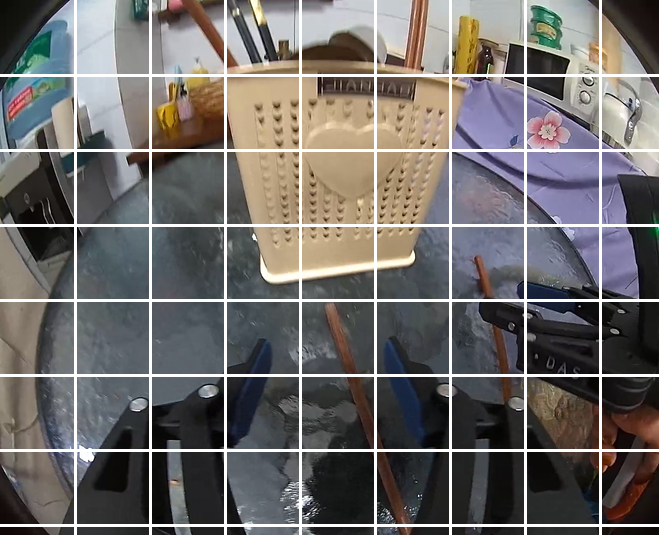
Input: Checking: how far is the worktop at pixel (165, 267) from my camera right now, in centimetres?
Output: 21.0 cm.
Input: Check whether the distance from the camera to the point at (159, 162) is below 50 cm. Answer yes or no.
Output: No.
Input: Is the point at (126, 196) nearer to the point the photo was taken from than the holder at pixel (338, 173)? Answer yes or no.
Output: No.
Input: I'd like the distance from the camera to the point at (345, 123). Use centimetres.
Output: 11.5 cm.
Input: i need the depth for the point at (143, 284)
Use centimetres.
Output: 19.5 cm.
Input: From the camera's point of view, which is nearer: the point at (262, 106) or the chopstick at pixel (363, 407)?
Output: The point at (262, 106).
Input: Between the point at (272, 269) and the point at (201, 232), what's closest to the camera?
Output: The point at (272, 269).
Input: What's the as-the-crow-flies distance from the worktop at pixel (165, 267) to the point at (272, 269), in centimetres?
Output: 11.8 cm.
